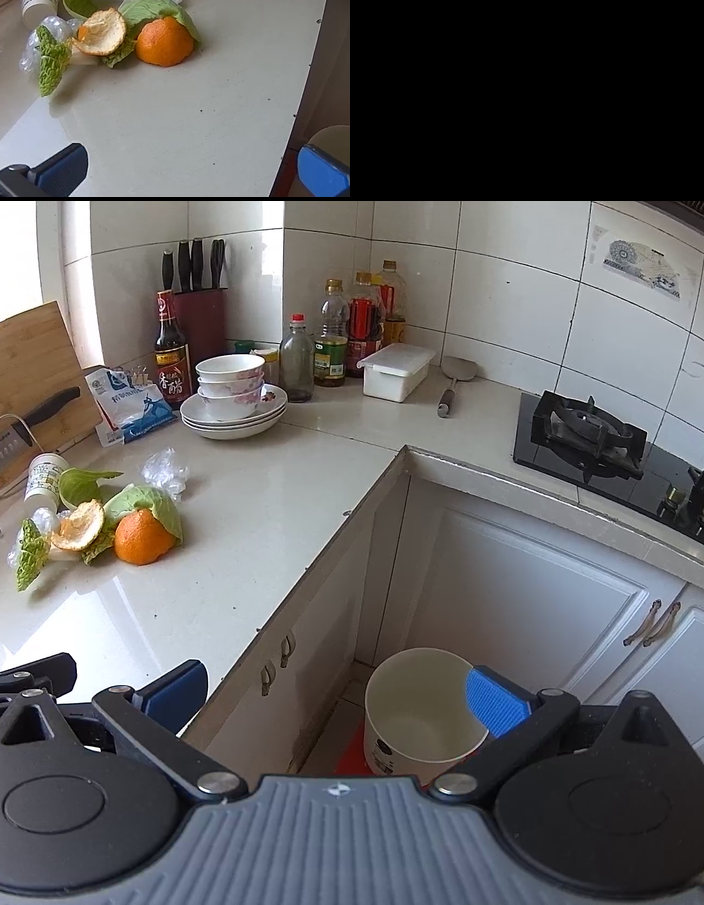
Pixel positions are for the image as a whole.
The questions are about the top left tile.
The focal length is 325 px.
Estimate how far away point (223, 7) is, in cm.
49.3
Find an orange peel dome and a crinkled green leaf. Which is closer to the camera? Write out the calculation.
Orange peel dome: pixel (165, 42), depth ≈ 38.6 cm
Crinkled green leaf: pixel (51, 61), depth ≈ 34.8 cm
Compare the depths: 34.8 < 38.6
Closer: crinkled green leaf
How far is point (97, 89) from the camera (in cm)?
37.2
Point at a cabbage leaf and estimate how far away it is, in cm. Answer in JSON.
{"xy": [153, 10], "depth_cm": 39.7}
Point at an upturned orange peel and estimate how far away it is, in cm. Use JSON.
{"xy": [102, 34], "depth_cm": 39.3}
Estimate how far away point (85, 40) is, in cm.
38.4
